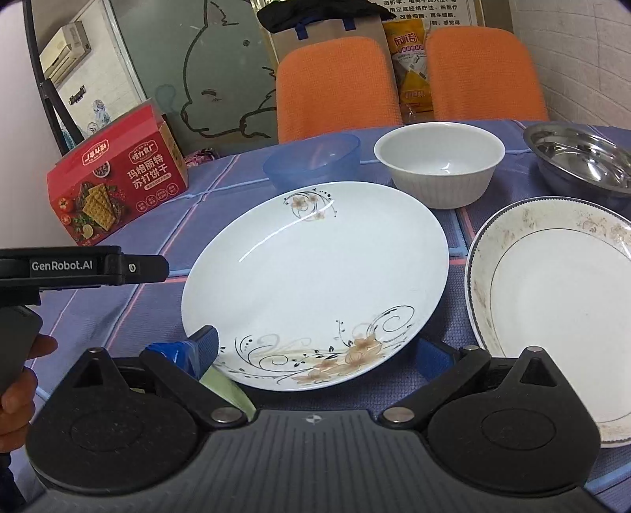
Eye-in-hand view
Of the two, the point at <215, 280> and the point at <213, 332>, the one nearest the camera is the point at <213, 332>.
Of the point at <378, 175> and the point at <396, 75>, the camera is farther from the point at <396, 75>.
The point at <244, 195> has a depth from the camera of 34.0 cm.
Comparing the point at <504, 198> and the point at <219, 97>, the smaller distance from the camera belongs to the point at <504, 198>.
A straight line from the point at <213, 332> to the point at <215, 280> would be 9.3 cm long.
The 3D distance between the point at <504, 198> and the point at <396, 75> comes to 99.3 cm.
